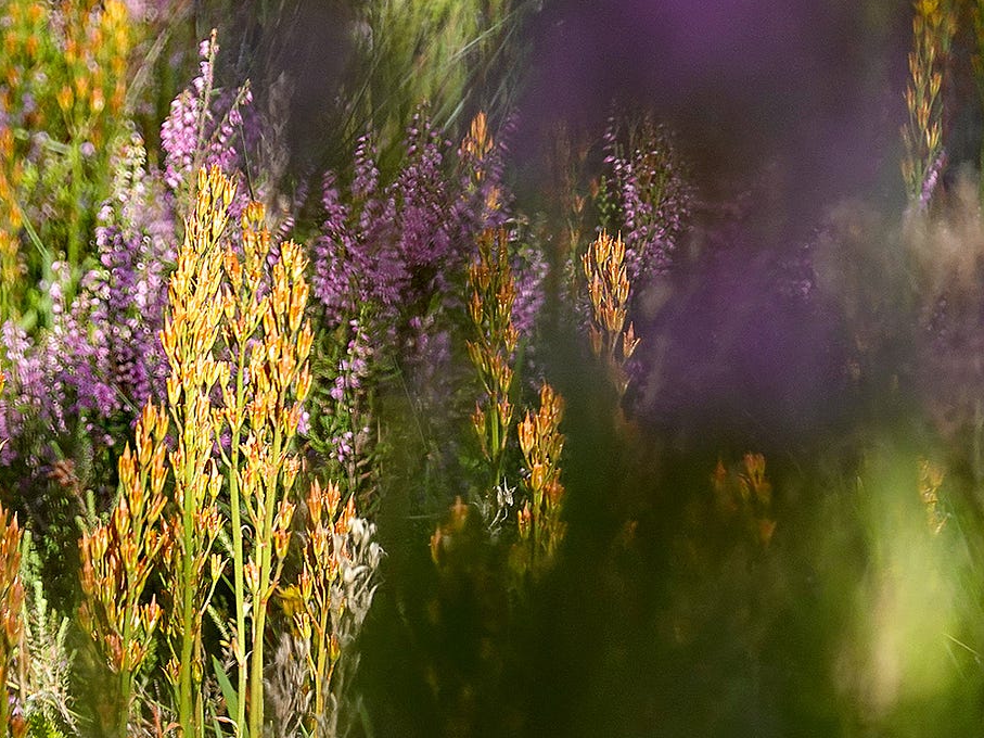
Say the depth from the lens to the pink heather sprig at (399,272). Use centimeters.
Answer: 57.9 cm
